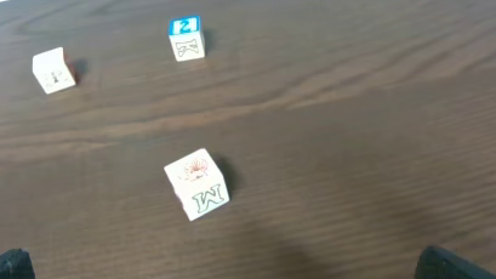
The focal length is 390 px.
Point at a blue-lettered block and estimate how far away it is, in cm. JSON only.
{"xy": [187, 35], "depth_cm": 37.1}
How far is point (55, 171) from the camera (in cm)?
31.5
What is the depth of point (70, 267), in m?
0.254
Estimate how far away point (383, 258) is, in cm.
22.4
